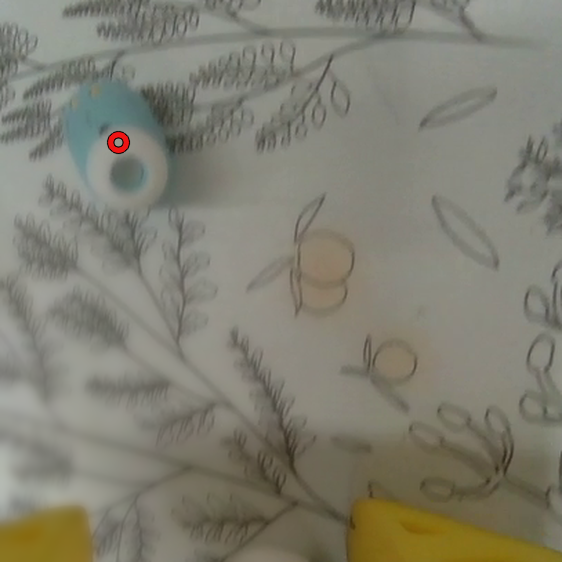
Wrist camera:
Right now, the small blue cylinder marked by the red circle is 2.6 in from the gripper tips.
